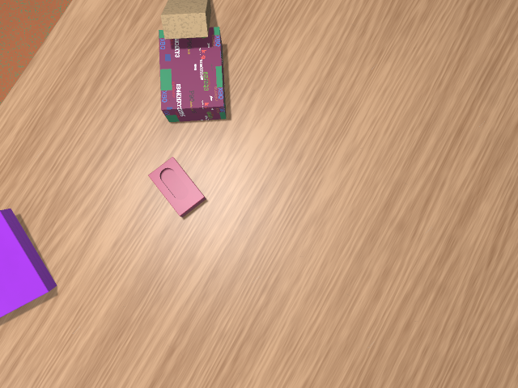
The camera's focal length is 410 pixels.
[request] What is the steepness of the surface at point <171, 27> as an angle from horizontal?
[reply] 46 degrees
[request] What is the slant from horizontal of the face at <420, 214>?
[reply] 0 degrees
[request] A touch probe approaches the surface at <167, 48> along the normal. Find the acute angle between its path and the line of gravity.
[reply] 0 degrees
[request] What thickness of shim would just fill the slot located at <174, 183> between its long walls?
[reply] 0.019 meters
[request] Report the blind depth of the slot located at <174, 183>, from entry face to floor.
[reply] 0.006 meters
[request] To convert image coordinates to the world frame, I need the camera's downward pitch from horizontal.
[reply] 82 degrees
